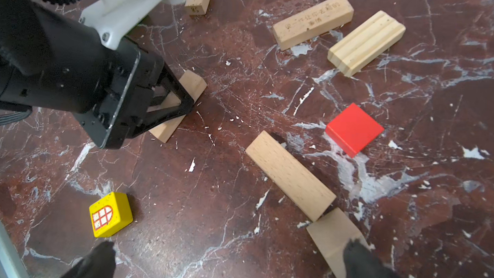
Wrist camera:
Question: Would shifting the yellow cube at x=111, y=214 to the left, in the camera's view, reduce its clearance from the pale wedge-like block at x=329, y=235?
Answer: no

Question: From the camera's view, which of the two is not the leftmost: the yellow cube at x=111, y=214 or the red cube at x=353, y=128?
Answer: the red cube

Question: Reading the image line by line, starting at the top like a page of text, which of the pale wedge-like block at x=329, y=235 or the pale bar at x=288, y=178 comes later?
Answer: the pale wedge-like block

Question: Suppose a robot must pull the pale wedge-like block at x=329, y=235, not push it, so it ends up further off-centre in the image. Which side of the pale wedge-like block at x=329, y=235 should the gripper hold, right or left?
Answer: right

